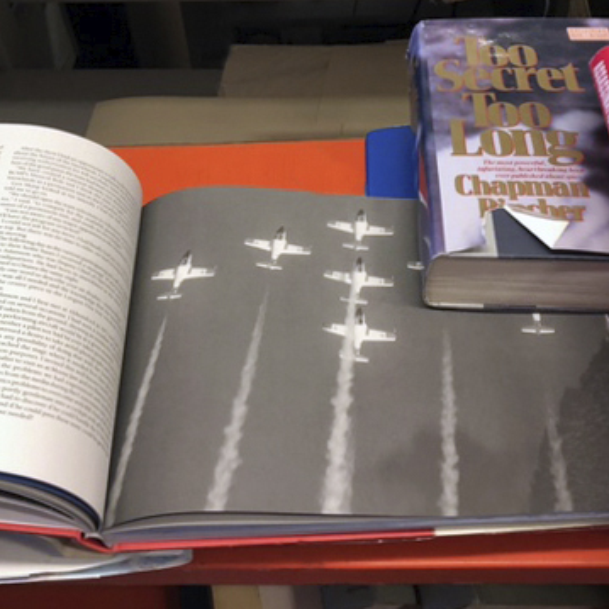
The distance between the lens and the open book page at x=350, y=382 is 73.2 centimeters.
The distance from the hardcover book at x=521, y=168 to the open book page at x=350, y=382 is 18.3 centimeters.
